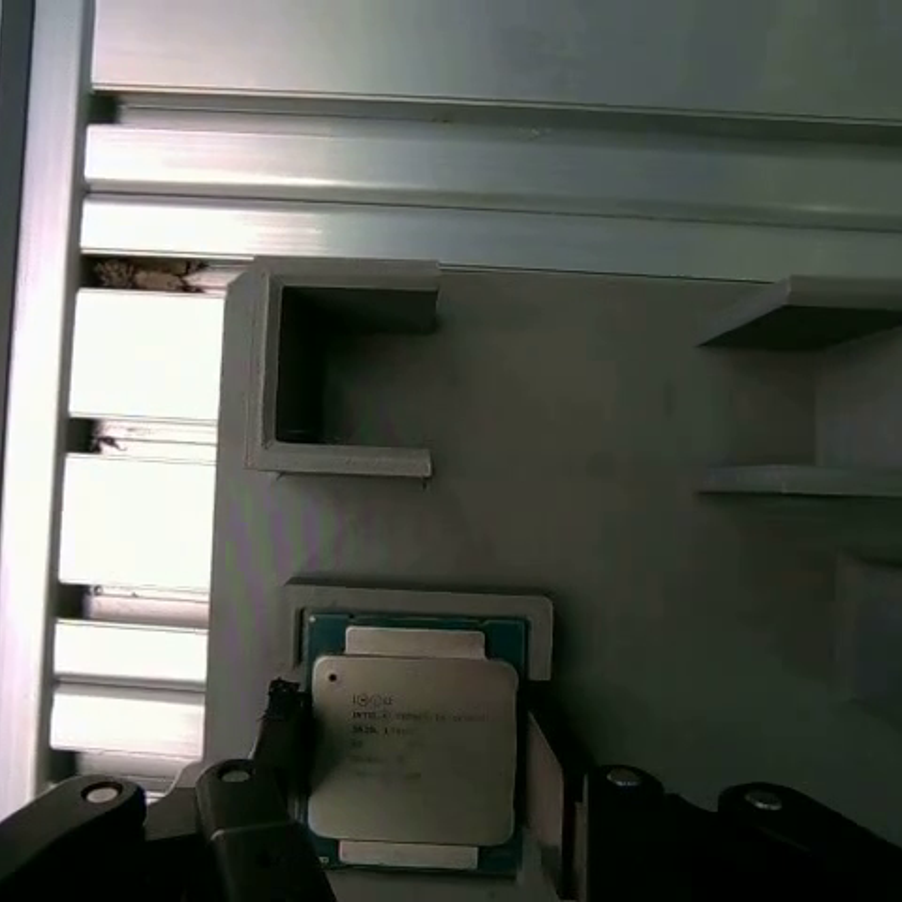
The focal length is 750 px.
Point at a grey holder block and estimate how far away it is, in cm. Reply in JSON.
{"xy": [887, 348], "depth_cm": 14.2}
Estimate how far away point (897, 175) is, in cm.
17.2
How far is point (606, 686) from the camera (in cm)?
16.6
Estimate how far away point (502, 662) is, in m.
0.15
